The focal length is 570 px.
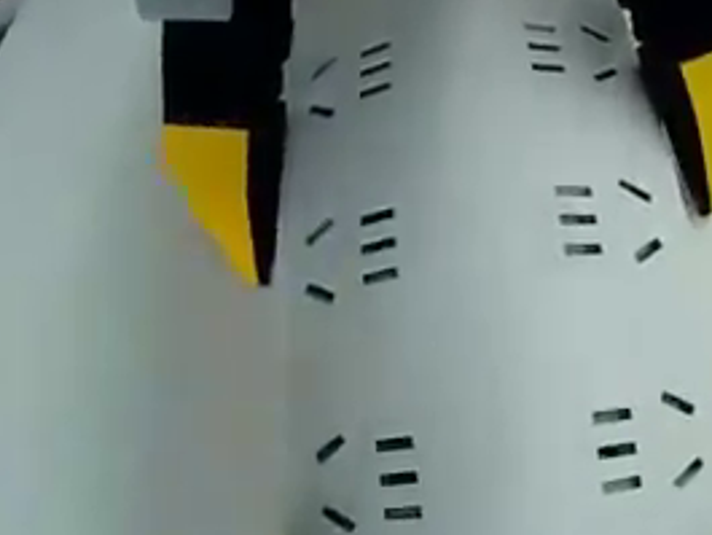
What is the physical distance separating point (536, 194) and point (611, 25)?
0.195ft

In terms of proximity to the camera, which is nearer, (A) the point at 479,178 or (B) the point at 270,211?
(A) the point at 479,178

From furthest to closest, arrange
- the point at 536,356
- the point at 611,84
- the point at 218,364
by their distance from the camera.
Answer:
the point at 218,364, the point at 611,84, the point at 536,356

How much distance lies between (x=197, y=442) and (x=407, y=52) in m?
0.114

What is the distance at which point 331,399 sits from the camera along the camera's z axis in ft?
0.376

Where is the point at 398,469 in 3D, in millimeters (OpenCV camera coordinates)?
(7, 38, 103)

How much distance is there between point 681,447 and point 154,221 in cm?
15.9

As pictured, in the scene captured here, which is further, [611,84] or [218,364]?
[218,364]

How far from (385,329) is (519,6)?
0.089m

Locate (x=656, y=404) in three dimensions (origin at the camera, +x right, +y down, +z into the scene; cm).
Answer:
(5.7, 2.6, 9.5)

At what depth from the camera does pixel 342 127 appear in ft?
0.447

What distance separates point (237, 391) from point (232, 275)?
1.26 inches

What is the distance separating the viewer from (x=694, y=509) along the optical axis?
8.7 centimetres

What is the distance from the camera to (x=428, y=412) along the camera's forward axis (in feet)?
0.340

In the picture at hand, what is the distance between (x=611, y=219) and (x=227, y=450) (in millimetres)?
111

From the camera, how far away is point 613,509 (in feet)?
0.290

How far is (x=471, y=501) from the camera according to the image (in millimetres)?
95

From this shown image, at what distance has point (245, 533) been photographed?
135mm

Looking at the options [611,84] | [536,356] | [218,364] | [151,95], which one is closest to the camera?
[536,356]

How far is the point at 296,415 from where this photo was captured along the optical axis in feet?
0.389

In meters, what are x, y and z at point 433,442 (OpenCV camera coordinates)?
(0.014, 0.032, 0.101)

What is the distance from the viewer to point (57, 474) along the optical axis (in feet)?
0.516
